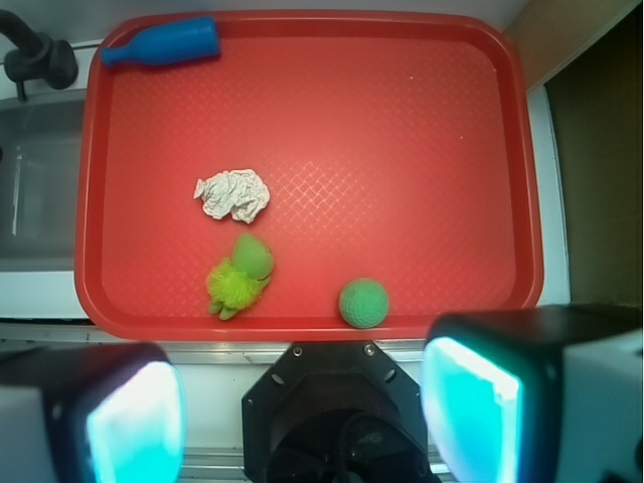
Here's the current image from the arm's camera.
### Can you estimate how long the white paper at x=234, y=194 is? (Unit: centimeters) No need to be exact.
around 7 cm

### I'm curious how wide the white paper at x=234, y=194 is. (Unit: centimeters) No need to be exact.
roughly 4 cm

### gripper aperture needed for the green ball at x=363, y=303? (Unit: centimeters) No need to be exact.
That'd be about 4 cm.

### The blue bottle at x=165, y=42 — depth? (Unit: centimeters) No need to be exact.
Roughly 30 cm.

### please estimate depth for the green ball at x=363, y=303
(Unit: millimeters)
Maybe 268 mm.

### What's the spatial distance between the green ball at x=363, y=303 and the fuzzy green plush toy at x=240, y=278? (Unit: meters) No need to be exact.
I'd say 0.10 m.

